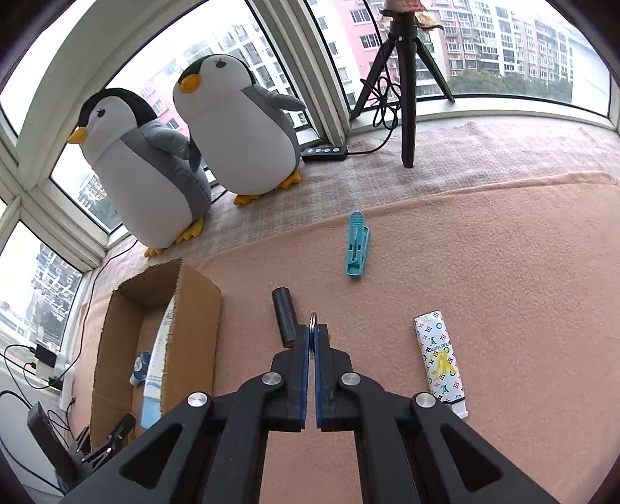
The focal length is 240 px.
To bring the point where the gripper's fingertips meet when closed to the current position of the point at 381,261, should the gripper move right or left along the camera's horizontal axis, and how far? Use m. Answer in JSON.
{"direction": "right", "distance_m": 0.060}

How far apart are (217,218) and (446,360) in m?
0.344

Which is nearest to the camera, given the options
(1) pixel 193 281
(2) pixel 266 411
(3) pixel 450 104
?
(2) pixel 266 411

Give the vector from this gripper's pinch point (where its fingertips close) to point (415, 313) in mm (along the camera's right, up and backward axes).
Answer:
(80, 2, -41)

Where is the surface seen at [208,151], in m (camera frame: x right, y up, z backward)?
(-0.131, 0.151, -0.260)

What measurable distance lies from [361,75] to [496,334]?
37.0 centimetres

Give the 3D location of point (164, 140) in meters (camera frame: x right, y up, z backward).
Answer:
(-0.203, 0.178, -0.249)

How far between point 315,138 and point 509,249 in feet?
1.024

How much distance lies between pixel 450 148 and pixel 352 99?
0.546 feet

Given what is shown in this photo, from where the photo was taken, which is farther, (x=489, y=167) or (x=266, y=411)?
(x=489, y=167)

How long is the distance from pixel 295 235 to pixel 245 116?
0.152 m

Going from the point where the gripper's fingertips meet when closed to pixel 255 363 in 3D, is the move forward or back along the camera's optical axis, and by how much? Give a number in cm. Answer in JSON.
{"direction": "forward", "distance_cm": 6.7}

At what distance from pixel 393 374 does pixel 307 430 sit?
7.8 cm

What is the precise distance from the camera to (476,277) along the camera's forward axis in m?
0.163

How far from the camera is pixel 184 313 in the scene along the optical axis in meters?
0.180

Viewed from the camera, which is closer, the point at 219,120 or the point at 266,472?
the point at 266,472

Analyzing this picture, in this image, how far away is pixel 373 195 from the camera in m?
0.252

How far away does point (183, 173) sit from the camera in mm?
294

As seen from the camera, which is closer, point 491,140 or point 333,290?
point 333,290

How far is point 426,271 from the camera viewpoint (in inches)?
7.23

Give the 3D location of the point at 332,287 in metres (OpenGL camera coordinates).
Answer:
(0.019, -0.016, -0.208)

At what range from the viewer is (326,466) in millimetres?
131

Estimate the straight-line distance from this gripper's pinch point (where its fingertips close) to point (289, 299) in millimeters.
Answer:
80

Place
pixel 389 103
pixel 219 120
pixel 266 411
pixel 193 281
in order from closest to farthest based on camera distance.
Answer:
pixel 266 411
pixel 193 281
pixel 219 120
pixel 389 103

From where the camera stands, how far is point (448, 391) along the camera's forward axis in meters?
0.123

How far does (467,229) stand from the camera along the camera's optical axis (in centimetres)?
18.6

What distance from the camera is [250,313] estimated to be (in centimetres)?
22.6
